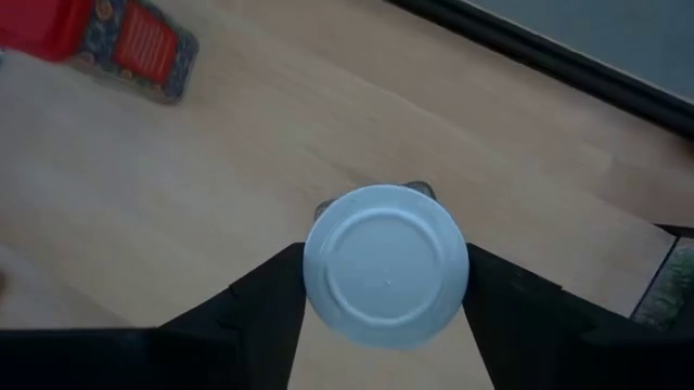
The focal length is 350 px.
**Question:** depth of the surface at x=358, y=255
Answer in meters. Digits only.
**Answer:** 0.089

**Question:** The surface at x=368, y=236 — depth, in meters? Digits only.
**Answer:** 0.089

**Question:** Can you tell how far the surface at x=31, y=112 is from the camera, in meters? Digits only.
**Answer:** 0.217

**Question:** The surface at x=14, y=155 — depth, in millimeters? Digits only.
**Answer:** 219

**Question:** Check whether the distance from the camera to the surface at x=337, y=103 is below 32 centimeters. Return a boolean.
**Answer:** True

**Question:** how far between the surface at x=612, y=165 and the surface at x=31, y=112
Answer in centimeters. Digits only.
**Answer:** 45.7

